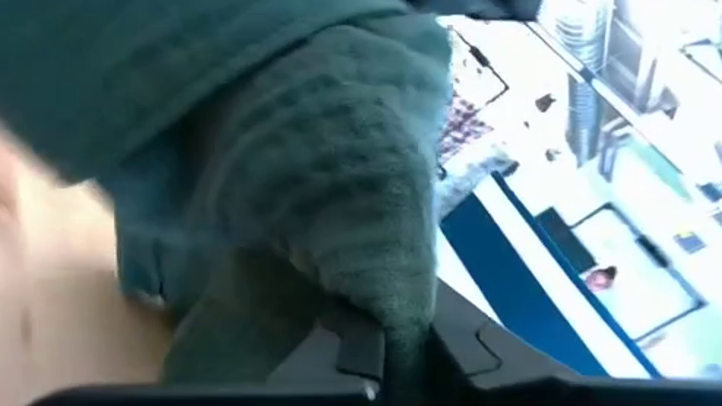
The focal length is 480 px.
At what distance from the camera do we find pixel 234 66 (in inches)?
4.02

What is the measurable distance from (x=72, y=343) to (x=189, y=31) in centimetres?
23.1

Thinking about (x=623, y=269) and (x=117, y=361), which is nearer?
(x=117, y=361)

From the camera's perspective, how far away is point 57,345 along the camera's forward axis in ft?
0.826

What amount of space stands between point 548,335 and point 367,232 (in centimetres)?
53.5

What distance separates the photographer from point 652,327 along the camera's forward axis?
324.2 centimetres

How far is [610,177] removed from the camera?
11.975ft

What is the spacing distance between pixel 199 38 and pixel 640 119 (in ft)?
13.222

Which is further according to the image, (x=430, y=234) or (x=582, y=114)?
(x=582, y=114)

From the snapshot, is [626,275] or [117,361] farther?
[626,275]

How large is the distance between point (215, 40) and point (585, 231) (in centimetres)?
388.8

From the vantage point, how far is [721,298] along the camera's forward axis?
312.8 cm

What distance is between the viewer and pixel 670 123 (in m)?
3.343

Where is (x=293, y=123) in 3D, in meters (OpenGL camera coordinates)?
(-0.014, 0.016, -0.095)

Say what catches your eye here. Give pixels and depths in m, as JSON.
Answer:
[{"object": "green garment", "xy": [395, 301], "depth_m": 0.078}]

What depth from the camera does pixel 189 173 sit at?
113 millimetres

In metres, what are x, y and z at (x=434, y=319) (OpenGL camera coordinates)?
(0.011, -0.018, -0.074)

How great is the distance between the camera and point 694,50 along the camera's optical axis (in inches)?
114.41
